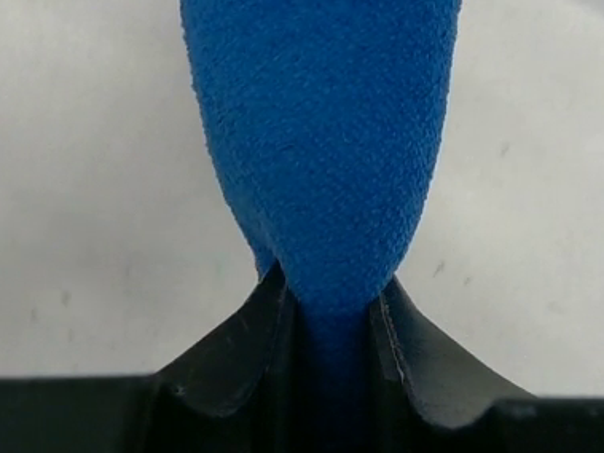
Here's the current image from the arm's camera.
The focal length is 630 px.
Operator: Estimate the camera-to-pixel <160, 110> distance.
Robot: About 27.9cm.
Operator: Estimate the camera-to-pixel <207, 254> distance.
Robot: About 28.5cm.
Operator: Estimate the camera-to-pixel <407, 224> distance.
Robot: About 12.8cm.
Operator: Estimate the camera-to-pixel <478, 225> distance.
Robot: About 29.5cm.
